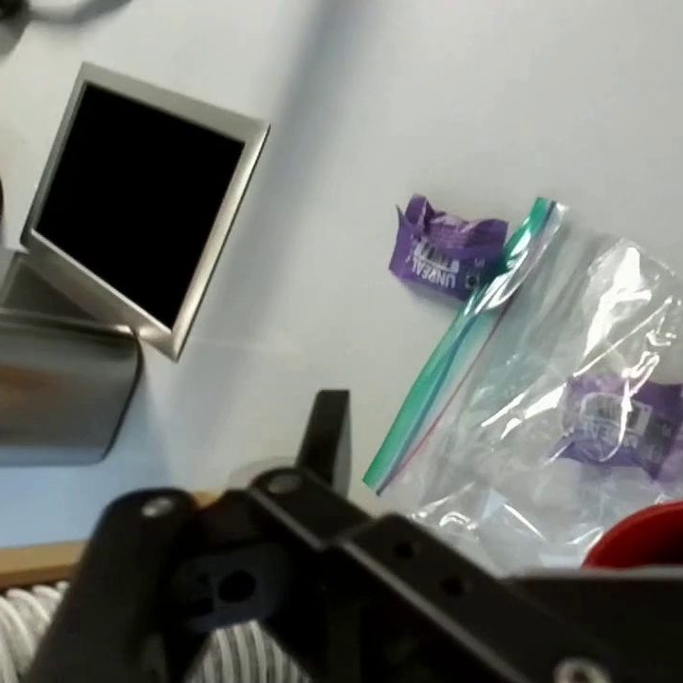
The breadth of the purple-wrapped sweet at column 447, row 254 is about 4.1 centimetres.
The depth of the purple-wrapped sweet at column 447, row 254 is 36.9 centimetres.
